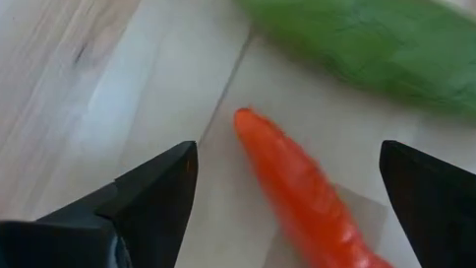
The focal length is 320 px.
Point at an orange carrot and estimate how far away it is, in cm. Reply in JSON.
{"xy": [301, 192], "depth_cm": 11.3}
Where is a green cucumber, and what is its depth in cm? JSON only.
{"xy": [403, 59], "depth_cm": 11.1}
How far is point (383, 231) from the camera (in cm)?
14.2
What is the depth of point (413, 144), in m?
0.148
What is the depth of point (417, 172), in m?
0.085
